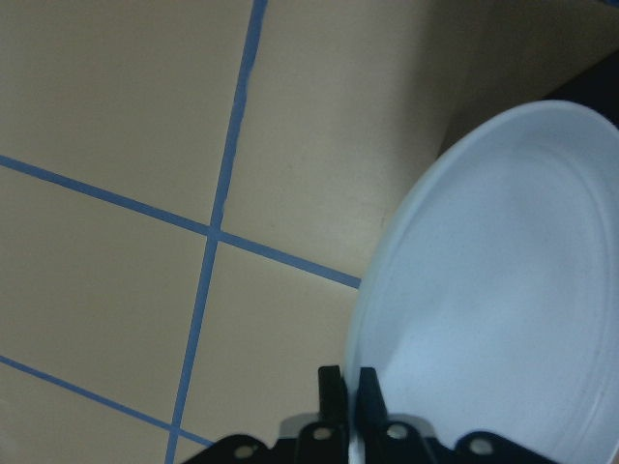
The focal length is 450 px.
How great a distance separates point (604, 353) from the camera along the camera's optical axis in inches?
8.93

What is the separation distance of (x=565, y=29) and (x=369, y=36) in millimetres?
124

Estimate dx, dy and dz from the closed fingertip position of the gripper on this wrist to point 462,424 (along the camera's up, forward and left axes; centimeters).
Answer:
(-3.4, 5.3, -5.9)

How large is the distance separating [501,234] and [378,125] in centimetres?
15.2

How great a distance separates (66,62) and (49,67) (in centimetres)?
1.7

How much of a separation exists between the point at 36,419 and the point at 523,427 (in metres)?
0.555

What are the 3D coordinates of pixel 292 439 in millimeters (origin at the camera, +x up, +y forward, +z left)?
(-55, 119, 5)

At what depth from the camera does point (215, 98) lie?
1.140 feet

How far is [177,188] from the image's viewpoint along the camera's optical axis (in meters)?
0.382

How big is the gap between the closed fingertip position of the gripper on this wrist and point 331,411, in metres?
0.035

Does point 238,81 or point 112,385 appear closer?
point 238,81

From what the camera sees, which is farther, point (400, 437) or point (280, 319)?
point (280, 319)

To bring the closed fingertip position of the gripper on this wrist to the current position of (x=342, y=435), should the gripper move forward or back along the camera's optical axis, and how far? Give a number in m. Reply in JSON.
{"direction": "back", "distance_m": 0.048}

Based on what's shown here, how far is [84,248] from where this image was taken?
16.85 inches

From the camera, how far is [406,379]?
19.9 centimetres

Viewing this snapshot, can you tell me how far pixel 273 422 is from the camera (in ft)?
1.493

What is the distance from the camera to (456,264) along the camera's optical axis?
198mm

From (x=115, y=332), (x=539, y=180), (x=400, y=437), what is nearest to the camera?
(x=400, y=437)

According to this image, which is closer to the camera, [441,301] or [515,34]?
[441,301]

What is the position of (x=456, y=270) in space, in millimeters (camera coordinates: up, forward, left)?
(-16, 199, -64)

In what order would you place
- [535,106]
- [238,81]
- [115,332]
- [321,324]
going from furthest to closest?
[115,332]
[321,324]
[238,81]
[535,106]

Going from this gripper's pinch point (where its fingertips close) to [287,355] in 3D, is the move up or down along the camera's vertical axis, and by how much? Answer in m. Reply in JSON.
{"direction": "down", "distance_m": 0.056}

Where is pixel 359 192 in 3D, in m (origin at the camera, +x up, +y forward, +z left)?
(0.032, 0.349, -0.037)

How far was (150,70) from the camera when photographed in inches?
13.81

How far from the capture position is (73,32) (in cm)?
35.5

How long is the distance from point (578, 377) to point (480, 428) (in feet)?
0.191

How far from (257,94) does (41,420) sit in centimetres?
48.0
